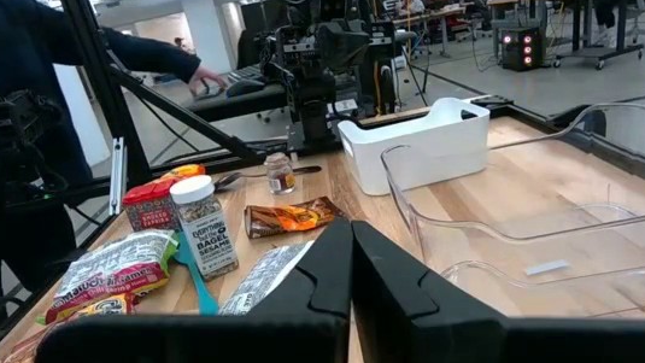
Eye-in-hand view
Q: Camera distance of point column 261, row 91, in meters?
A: 1.216 meters
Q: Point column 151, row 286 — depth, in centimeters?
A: 41.3 centimeters
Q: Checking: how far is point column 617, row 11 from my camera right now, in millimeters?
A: 3785 millimeters
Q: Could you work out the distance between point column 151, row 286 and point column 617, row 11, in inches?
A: 192.5 inches
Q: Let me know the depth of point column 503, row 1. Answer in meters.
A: 4.258 meters
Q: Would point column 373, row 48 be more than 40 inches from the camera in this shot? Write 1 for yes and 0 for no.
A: 0
